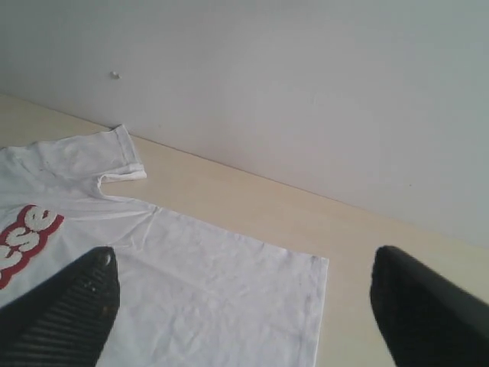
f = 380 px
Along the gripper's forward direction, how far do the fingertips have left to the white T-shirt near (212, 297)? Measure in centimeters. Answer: 32.2 cm
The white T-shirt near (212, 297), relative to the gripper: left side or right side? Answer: left
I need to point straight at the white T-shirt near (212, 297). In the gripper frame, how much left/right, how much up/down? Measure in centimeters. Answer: left: 4.0 cm; down: 27.1 cm
